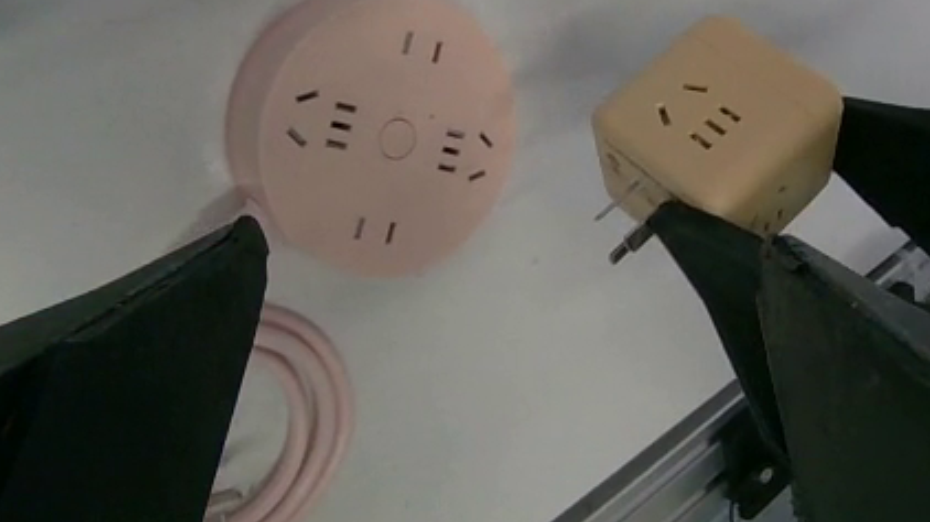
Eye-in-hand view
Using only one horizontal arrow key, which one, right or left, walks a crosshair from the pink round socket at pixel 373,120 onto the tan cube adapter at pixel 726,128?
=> Right
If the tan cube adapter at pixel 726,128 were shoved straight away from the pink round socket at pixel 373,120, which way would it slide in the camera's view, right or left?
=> Right
